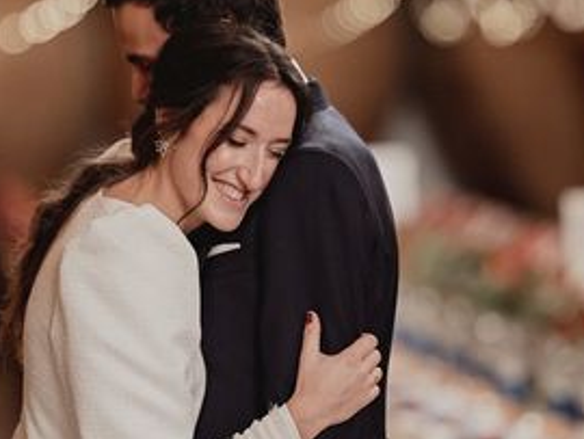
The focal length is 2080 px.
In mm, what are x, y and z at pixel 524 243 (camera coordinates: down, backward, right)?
(112, -9775, 1097)

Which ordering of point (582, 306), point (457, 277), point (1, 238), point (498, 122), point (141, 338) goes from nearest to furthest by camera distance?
point (141, 338) → point (582, 306) → point (457, 277) → point (1, 238) → point (498, 122)

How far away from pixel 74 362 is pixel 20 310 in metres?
0.37

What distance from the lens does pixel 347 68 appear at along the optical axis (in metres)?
14.7

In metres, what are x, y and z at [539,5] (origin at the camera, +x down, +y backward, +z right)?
(-1.26, -12.22, 1.46)

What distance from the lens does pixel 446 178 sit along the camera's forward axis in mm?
15459

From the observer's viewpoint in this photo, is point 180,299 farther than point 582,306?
No

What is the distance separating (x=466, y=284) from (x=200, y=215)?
525 centimetres

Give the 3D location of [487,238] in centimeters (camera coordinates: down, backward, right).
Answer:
(10, -1022, 97)

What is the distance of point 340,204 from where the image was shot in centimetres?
279

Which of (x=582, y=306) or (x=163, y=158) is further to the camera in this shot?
(x=582, y=306)

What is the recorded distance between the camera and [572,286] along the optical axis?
744 centimetres

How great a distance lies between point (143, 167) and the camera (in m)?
2.78

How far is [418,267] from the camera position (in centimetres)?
884

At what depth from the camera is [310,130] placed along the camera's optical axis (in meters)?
2.85

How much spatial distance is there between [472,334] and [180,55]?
464 cm

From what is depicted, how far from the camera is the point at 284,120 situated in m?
2.73

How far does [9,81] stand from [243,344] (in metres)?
12.1

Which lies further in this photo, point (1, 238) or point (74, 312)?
point (1, 238)

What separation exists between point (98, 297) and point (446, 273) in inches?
227

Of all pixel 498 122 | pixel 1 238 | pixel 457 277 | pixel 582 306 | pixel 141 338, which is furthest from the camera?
pixel 498 122

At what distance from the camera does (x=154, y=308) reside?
2.65m

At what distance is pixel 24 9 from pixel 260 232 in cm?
1192
